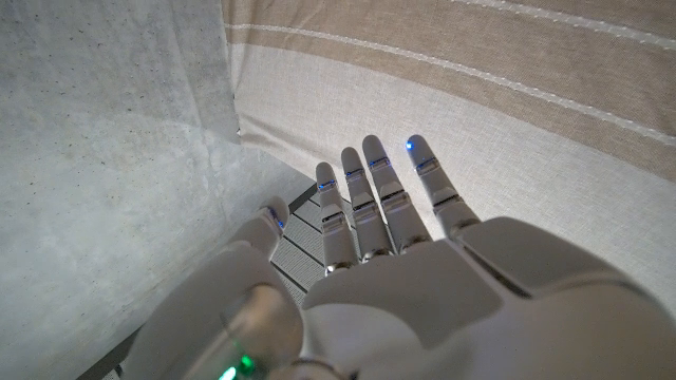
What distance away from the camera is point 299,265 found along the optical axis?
4.874 feet

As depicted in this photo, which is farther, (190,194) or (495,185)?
(190,194)

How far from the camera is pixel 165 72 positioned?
82.4 cm

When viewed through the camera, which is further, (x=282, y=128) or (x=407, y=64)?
(x=282, y=128)

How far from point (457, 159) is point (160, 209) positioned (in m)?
1.145

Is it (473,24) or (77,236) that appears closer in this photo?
(473,24)

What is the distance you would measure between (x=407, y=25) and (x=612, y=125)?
1.404 feet

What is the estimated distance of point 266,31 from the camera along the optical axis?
2.582 ft

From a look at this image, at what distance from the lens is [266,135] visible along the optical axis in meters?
1.051

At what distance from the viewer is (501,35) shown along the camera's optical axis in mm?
456

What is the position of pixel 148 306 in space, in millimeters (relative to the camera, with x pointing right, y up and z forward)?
(-907, -500, 1156)

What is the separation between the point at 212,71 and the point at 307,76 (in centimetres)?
45.8

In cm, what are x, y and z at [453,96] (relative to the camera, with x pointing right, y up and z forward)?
(28.2, 21.4, 55.0)

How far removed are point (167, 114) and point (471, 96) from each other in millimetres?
1002

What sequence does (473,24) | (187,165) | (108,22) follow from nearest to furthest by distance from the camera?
(473,24)
(108,22)
(187,165)

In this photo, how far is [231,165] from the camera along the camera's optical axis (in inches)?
48.29

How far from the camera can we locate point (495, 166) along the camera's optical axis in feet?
1.851

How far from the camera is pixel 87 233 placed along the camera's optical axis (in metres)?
0.823

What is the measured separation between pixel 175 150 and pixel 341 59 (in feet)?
2.472

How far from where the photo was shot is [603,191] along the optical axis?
471mm

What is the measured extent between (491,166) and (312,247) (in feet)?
3.975

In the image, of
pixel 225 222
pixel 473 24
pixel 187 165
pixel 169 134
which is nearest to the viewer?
pixel 473 24

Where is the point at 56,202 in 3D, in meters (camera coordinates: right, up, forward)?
(-0.851, -0.017, 0.724)
